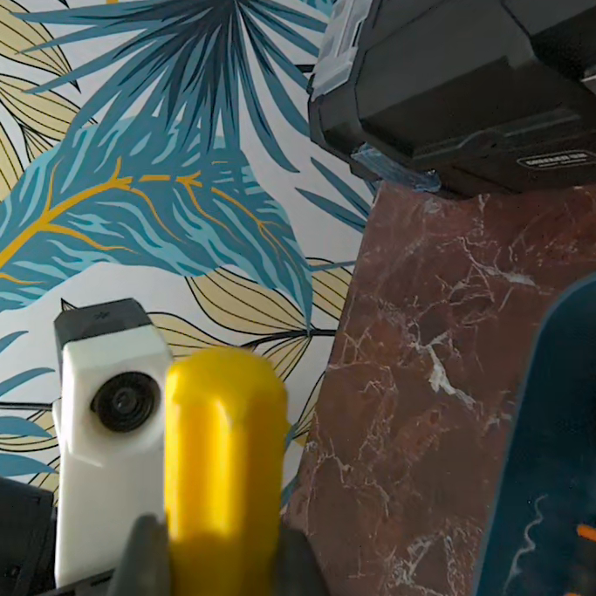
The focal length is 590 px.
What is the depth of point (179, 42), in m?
0.784
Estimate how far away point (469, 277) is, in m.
0.539
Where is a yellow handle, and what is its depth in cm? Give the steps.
Location: (227, 400)
Edge pixels: (170, 550), (274, 551)
Size in the image = sqrt((274 - 170)^2 + (551 - 550)^2) = 104 px
Real size: about 1.4 cm
Depth = focal length * real size / size in the image = 590 * 1.4 / 104 = 7.9 cm
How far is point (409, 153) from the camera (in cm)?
47.4
